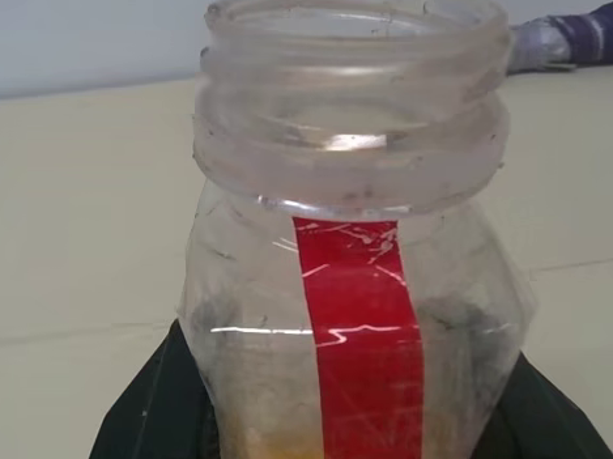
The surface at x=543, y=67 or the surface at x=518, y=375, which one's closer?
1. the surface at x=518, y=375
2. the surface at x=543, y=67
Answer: 1
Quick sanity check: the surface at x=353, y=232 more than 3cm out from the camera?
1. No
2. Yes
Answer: 2
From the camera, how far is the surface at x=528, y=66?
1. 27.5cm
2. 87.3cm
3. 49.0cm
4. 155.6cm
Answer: 3
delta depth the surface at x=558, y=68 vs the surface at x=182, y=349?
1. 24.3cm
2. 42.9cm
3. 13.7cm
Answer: 2
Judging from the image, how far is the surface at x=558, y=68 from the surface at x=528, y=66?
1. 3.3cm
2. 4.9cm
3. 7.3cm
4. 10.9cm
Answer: 1
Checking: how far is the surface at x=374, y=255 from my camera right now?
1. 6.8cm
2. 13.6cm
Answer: 1
